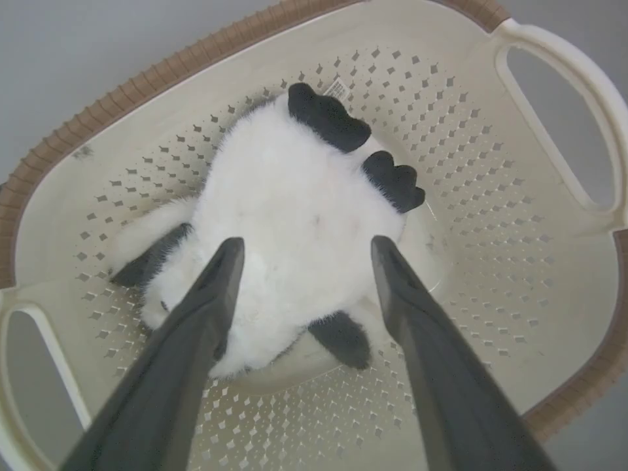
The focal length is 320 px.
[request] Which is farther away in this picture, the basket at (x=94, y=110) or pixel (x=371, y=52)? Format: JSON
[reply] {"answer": "pixel (x=371, y=52)"}
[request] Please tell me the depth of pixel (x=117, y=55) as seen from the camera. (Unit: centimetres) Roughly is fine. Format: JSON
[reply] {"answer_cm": 21}
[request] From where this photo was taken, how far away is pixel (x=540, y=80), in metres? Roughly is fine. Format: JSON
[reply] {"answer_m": 0.31}
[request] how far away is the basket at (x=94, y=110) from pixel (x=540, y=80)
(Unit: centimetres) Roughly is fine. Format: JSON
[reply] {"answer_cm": 39}
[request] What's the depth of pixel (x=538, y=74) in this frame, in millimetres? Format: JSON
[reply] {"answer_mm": 315}
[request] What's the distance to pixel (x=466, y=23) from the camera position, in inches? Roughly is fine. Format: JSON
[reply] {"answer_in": 7}
